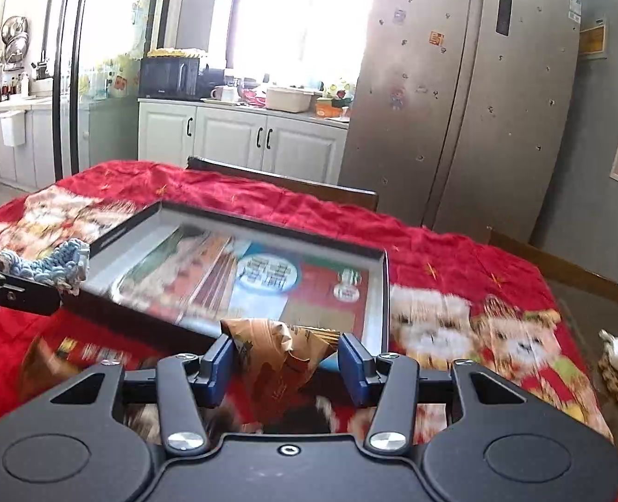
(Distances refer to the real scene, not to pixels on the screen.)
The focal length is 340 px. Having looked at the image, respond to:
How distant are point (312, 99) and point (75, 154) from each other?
1.413 metres

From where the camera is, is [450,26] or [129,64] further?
[129,64]

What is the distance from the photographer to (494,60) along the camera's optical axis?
1.072m

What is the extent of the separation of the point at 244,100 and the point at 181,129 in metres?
0.416

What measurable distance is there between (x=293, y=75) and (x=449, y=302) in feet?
6.629

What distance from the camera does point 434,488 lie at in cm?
4.2

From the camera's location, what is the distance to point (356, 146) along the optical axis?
54.09 inches

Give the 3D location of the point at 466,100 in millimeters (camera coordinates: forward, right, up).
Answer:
(1178, 631, 595)

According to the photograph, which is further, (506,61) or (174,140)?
(174,140)

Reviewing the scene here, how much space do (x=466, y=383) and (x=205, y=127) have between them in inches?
80.15

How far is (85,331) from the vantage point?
268 millimetres

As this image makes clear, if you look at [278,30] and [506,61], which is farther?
[278,30]

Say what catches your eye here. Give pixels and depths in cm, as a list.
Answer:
- crumpled brown paper packet (284, 350): 12.7 cm

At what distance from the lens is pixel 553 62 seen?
99.2cm

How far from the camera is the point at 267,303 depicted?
35.4cm

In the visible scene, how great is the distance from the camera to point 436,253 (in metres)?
0.537

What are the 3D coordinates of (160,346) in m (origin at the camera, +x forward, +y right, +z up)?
(0.271, -0.128, -0.083)

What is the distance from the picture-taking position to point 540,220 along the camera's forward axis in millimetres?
1327
